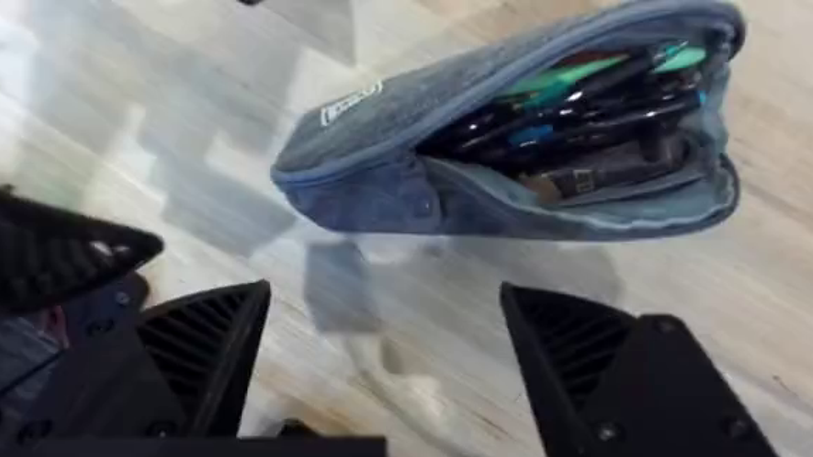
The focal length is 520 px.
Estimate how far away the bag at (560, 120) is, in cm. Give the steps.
Actual size ≈ 21.7 cm
Edge pixels: (300, 120), (723, 120)
Size in pixels = 723 - 300 = 423 px
Distance = focal length · actual size / size in pixels = 520 · 21.7 / 423 = 26.7 cm
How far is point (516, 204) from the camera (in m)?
0.236
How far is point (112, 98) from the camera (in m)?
0.340
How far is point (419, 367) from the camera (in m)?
0.338
